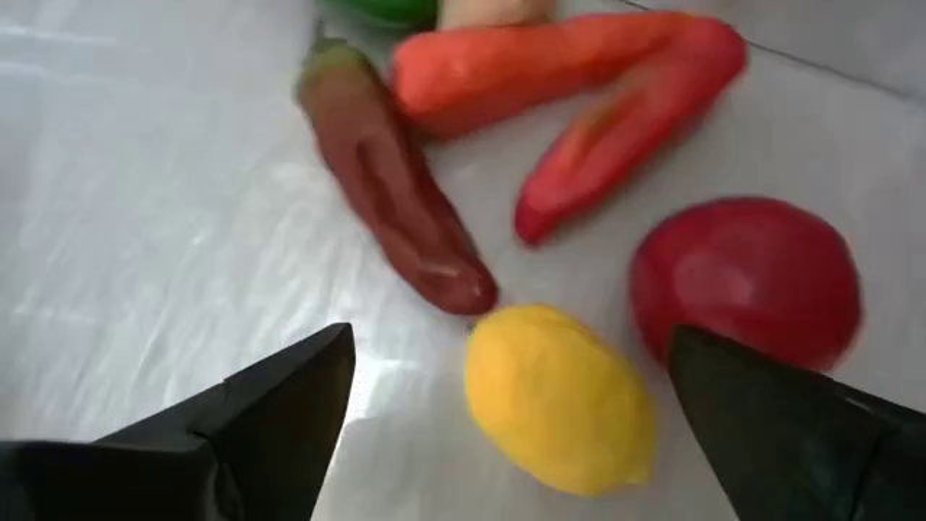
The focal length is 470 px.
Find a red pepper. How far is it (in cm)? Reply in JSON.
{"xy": [667, 91], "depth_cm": 18.2}
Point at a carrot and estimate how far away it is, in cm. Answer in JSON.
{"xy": [473, 73], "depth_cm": 18.7}
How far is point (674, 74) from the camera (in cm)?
18.5
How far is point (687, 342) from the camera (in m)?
0.097
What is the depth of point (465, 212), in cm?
20.5
